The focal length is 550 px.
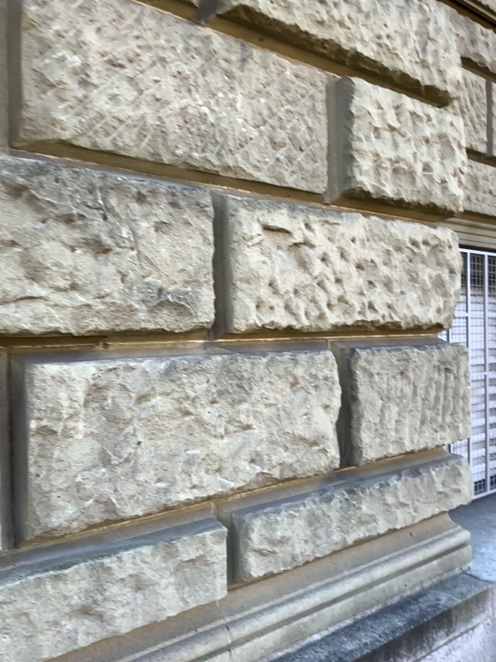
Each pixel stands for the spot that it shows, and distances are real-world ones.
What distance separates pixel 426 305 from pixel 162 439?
134cm

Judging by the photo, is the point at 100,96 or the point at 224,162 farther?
the point at 224,162

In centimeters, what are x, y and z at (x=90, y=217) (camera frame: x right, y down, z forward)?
(-40, -27, 141)

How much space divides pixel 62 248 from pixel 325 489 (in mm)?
1210

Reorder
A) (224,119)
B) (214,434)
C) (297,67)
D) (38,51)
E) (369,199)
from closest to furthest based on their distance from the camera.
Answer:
(38,51), (214,434), (224,119), (297,67), (369,199)

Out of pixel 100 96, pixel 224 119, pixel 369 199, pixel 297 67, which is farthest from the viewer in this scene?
pixel 369 199

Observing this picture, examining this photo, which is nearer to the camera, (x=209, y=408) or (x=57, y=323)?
(x=57, y=323)

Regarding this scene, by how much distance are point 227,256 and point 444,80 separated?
1.55 m

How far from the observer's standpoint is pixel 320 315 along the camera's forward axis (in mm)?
1937

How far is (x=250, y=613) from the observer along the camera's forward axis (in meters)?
1.74

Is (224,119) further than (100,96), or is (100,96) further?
(224,119)

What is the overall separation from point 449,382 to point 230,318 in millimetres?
1176

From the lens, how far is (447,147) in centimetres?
242

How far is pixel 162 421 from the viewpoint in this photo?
153cm

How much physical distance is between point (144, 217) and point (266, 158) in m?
0.57

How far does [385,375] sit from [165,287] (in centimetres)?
101

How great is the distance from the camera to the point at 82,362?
4.66 ft

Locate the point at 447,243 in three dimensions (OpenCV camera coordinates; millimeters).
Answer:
(887, -357, 2422)

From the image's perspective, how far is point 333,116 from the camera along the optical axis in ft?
6.77

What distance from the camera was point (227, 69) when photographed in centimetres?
178

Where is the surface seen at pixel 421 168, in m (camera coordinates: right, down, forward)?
(0.73, -0.66, 2.30)

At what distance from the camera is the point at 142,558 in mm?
1471

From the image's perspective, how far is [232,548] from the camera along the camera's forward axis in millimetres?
1685
